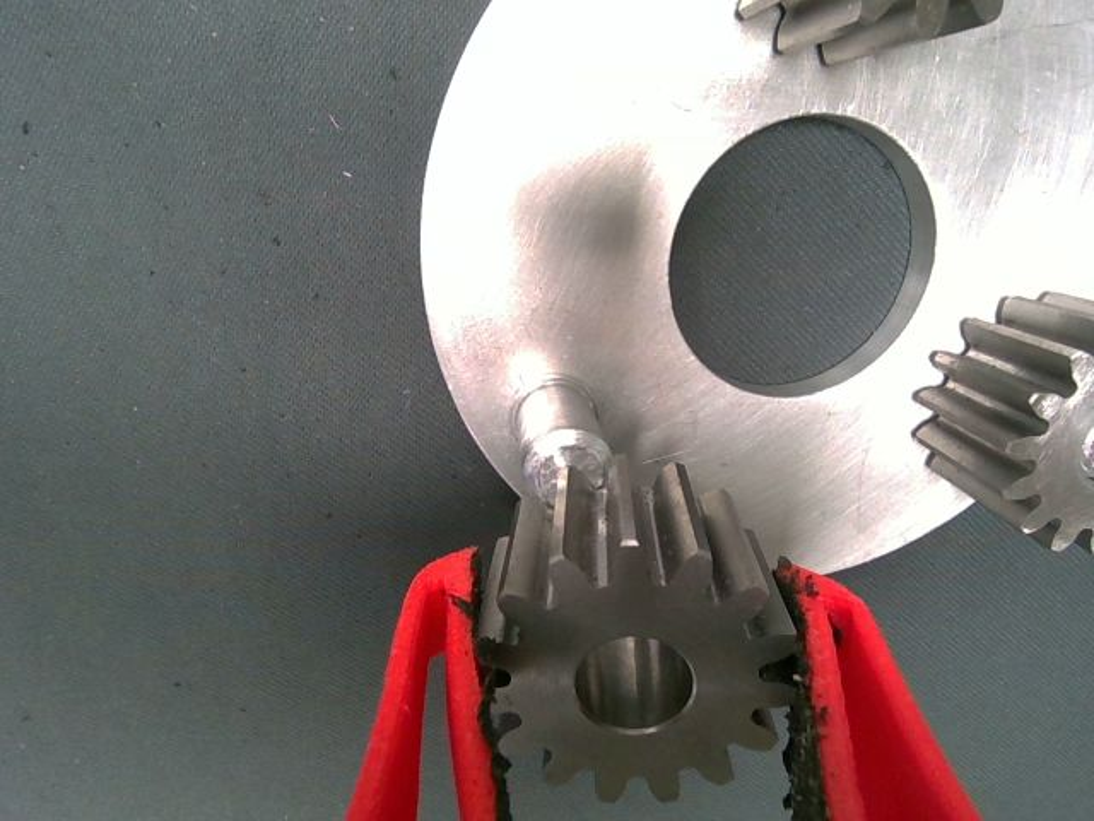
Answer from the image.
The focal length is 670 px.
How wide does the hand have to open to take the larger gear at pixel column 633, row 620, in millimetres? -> About 37 mm.
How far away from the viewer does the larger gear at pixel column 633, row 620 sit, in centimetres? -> About 7.8 cm.
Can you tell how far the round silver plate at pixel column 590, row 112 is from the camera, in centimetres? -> About 10.9 cm.
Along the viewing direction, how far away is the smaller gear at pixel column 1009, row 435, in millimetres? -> About 113 mm.
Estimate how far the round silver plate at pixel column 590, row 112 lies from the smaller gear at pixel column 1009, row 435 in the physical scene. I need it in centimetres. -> About 9.0 cm.
